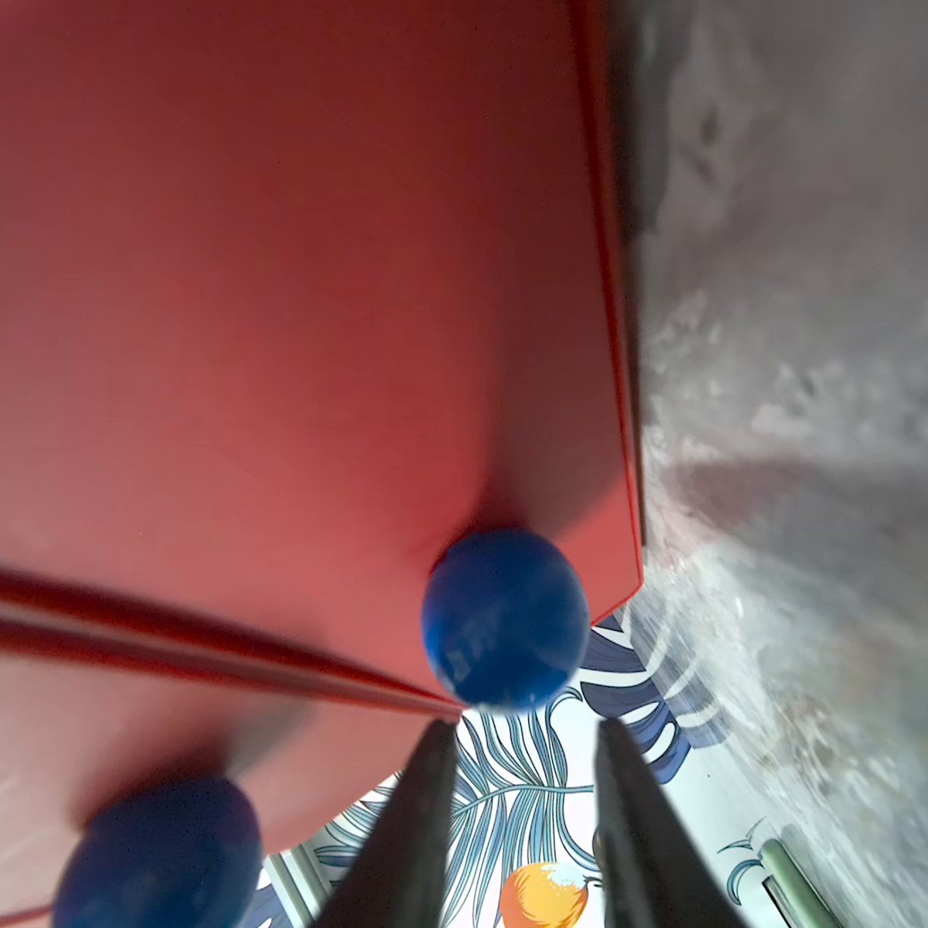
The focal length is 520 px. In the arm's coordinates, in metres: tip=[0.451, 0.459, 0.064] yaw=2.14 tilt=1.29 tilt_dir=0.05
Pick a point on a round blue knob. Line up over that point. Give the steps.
Round blue knob: pixel (168, 858)
Where the gripper would land: (760, 603)
Offset right in the picture ≈ -0.020 m
Offset up in the picture ≈ 0.014 m, after correcting for the viewing angle (in raw pixels, the point is below the landing spot)
Picture right, in the arm's axes = (cos(yaw), sin(yaw)) = (cos(2.14), sin(2.14)) = (-0.539, 0.842)
Picture up, in the arm's axes = (-sin(yaw), cos(yaw)) = (-0.842, -0.539)
Move = offset right × picture right + offset up × picture up = -0.020 × (-0.539, 0.842) + 0.014 × (-0.842, -0.539) = (-0.001, -0.024) m
New position = tip + move = (0.451, 0.459) + (-0.001, -0.024) = (0.450, 0.435) m
Length of the move = √((-0.001)² + (-0.024)²) = 0.024 m
Lined up to begin with (within 0.02 m)? 0.024 ≥ 0.02, so no
